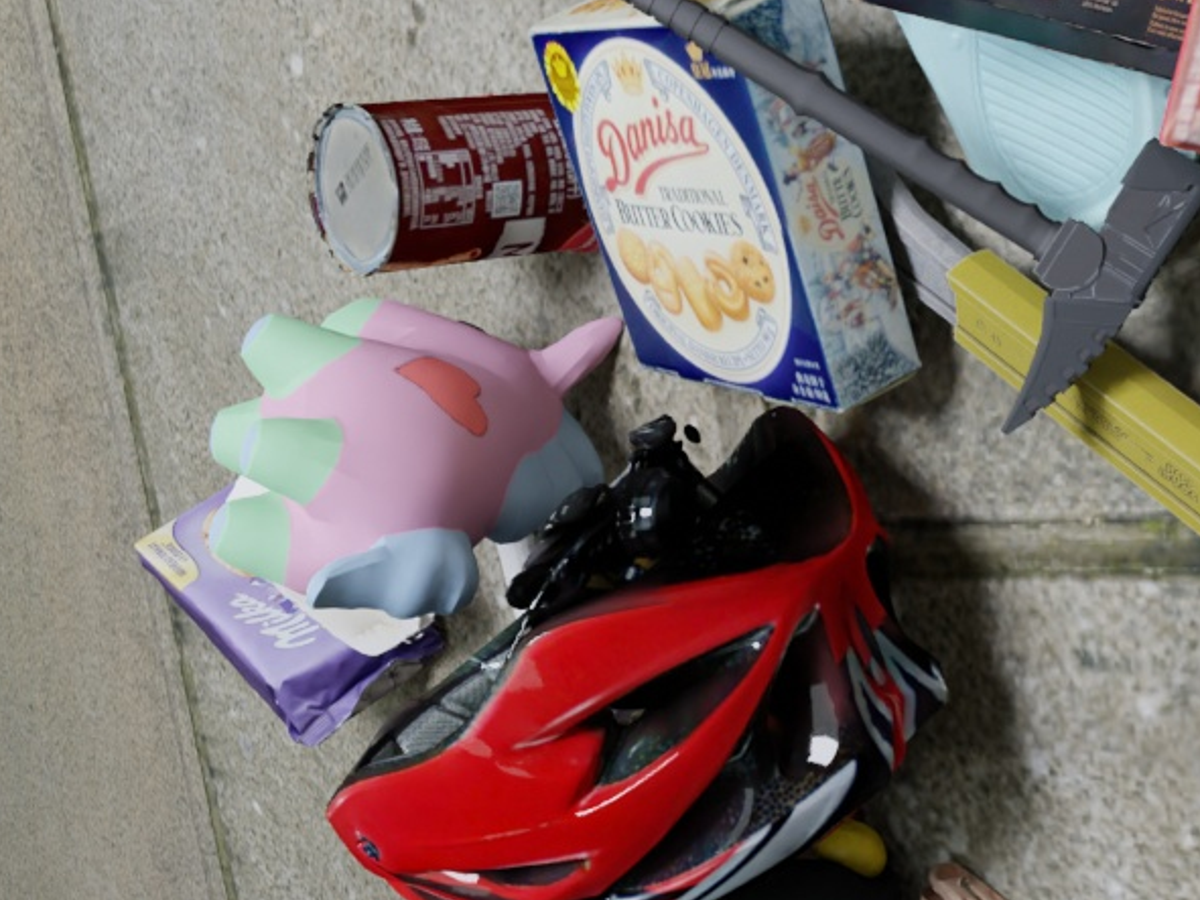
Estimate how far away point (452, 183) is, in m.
0.749
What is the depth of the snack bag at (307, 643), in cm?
106.1
